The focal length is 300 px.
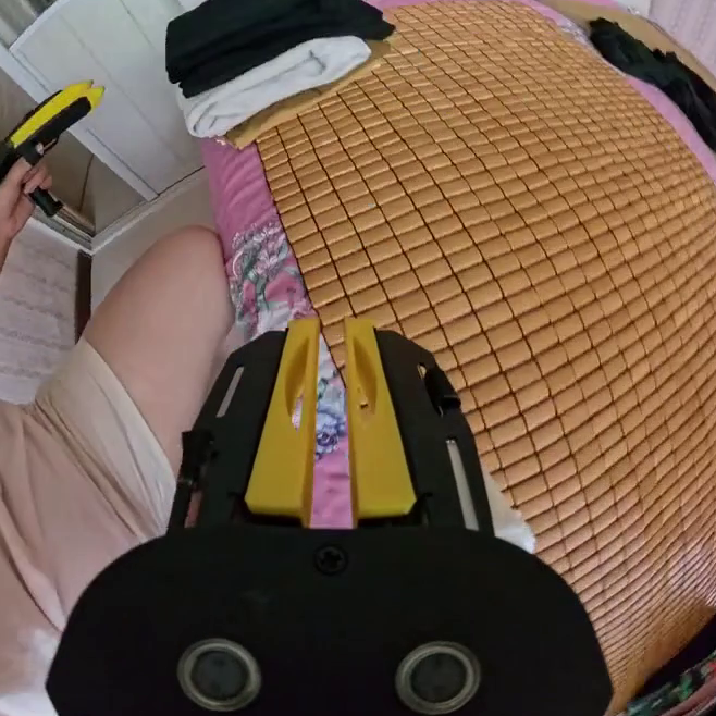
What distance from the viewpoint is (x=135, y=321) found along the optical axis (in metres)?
0.220

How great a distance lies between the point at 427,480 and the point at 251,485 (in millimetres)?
40

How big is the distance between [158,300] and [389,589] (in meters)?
0.277

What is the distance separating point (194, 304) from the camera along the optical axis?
0.252m

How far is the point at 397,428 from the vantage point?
0.258ft

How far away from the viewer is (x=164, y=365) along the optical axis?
22.9 centimetres

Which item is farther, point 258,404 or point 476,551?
point 258,404

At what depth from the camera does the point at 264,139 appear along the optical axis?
321mm

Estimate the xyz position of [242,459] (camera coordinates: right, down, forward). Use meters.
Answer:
(-0.027, 0.025, 0.067)

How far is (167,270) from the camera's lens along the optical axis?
0.241 metres

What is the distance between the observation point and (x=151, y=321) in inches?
8.86

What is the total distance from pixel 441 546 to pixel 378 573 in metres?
0.013

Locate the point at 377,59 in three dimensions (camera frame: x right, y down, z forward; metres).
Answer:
(0.039, -0.419, 0.298)

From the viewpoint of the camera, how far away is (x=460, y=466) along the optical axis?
72 millimetres

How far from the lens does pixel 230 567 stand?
0.045m

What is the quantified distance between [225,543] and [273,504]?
0.015 meters

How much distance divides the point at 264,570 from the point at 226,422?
41 millimetres

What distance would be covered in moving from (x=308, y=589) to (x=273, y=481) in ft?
0.087

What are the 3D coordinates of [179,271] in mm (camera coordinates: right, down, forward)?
(-168, -78, 246)
